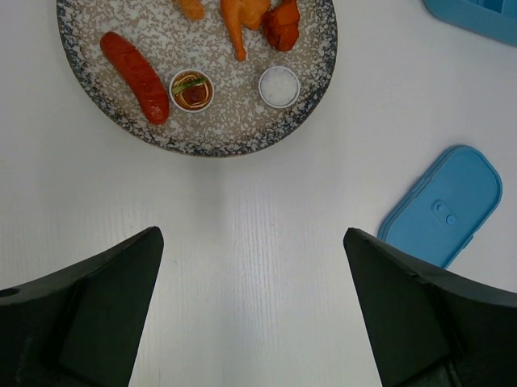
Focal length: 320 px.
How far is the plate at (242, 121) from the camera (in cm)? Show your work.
True size ~ 25.1 cm
Edges: (77, 78), (330, 78)
Size in the image = 330 - 77 = 253 px
Depth = focal length * true size / size in the image = 320 * 25.1 / 253 = 31.7 cm
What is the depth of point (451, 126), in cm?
39.5
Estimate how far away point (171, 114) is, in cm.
31.8
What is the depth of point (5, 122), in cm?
29.4
